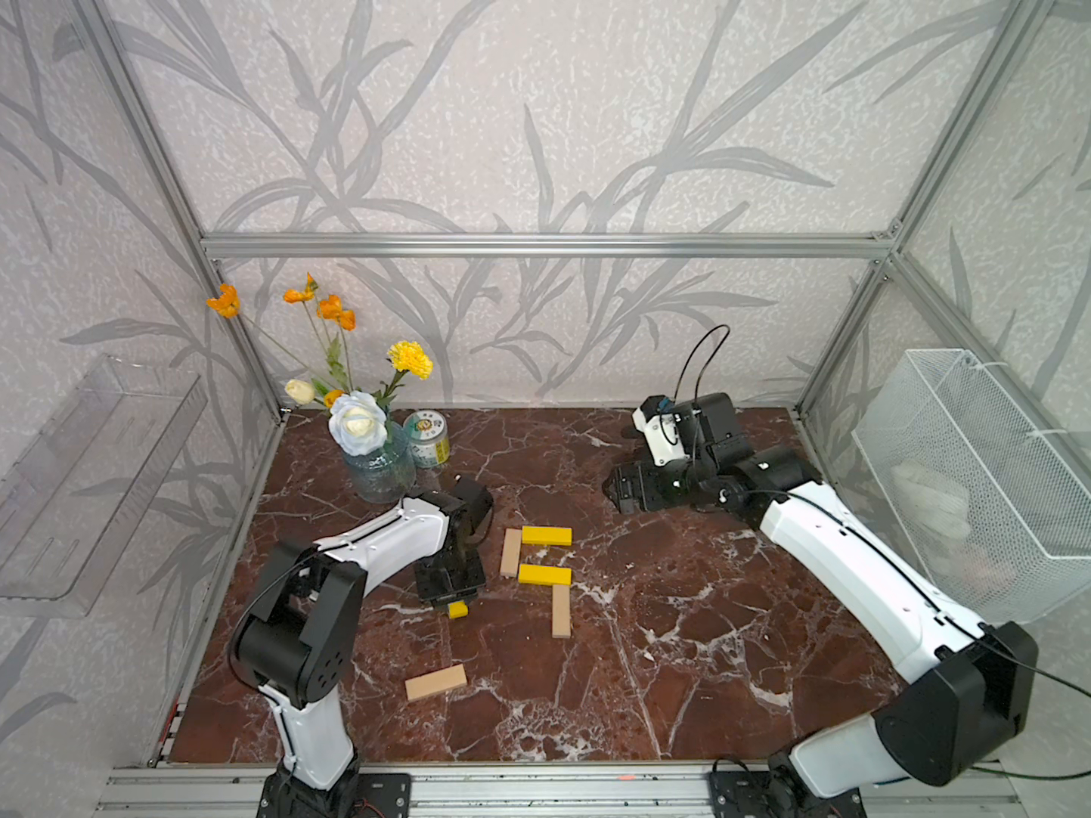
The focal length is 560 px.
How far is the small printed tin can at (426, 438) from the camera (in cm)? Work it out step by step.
Edge pixels: (426, 407), (426, 469)
Actual size ≈ 12.3 cm
Size in pixels = 469 - 407 = 62 px
Distance = focal length * actual size / size in pixels = 560 * 12.3 / 62 = 111.1 cm
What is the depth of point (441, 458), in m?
1.127
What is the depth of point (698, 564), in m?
0.989
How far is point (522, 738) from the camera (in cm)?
80.7
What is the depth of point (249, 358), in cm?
112.3
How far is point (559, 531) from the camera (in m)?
1.024
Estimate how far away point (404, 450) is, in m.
1.019
